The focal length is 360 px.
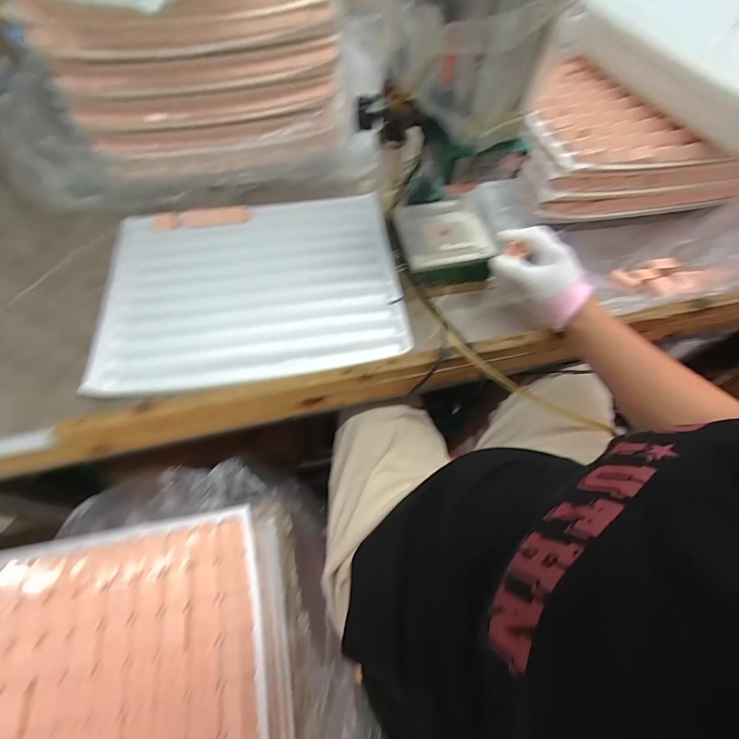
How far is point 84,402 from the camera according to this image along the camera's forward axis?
426 millimetres

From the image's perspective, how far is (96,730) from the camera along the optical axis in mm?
335

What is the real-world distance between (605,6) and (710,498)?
0.740 m

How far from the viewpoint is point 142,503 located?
0.534 metres

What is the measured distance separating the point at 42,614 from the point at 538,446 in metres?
0.614

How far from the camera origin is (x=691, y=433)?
0.764ft

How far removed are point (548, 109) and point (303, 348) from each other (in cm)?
51.1

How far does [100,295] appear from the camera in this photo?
501 mm

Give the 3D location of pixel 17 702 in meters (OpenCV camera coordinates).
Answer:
(-0.335, 0.317, 0.344)

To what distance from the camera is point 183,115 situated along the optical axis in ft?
1.742

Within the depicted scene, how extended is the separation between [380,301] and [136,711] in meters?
0.510

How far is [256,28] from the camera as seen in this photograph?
0.469 metres

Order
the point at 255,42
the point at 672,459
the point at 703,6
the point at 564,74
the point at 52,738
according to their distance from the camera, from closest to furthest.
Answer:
the point at 672,459 → the point at 52,738 → the point at 255,42 → the point at 564,74 → the point at 703,6

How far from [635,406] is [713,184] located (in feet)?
1.345

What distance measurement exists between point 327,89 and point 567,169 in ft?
1.205

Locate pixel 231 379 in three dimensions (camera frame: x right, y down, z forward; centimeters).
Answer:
(-17.1, 1.2, 44.9)

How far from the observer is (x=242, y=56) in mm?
488

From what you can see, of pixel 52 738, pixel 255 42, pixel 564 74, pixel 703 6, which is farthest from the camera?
pixel 703 6

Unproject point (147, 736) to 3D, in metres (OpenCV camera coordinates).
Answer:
(-0.203, 0.336, 0.331)

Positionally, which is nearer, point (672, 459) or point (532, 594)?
point (532, 594)

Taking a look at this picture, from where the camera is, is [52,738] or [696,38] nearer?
[52,738]

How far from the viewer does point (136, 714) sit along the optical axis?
340mm

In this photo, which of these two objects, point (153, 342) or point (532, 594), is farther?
point (153, 342)
